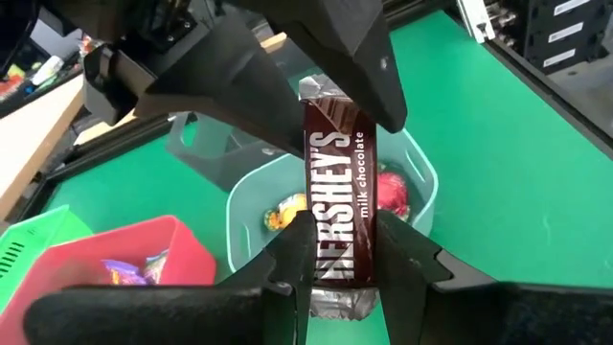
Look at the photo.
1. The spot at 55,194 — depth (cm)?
55.2 cm
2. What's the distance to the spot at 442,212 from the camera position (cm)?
24.2 cm
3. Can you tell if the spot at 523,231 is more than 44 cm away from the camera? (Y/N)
N
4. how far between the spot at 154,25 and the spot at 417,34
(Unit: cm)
37.4 cm
